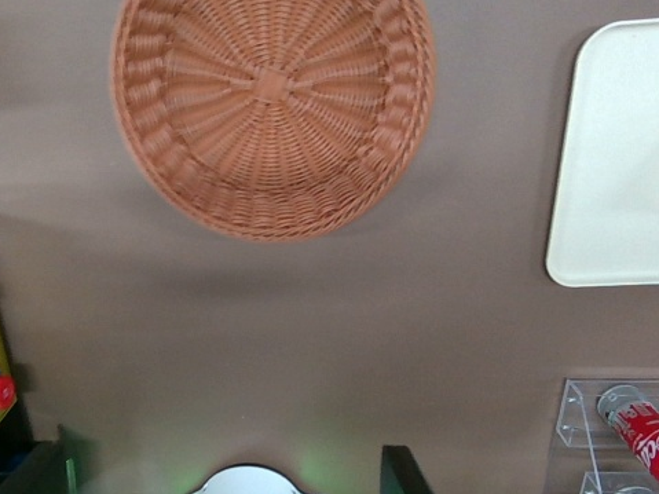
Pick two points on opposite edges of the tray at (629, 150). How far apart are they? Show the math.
Real size ≈ 27.0 cm
Edge pixels: (624, 21), (624, 285)
Size in the image = 285 − 21 = 264 px
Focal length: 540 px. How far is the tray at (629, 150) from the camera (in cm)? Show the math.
Distance = focal length × real size ÷ size in the image = 540 × 27.0 ÷ 264 = 55.2 cm
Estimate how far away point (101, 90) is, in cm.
54.4
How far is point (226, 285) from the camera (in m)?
0.623
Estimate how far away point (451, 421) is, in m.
0.680
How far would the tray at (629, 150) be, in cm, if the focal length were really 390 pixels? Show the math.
Distance = focal length × real size ÷ size in the image = 390 × 27.0 ÷ 264 = 39.9 cm
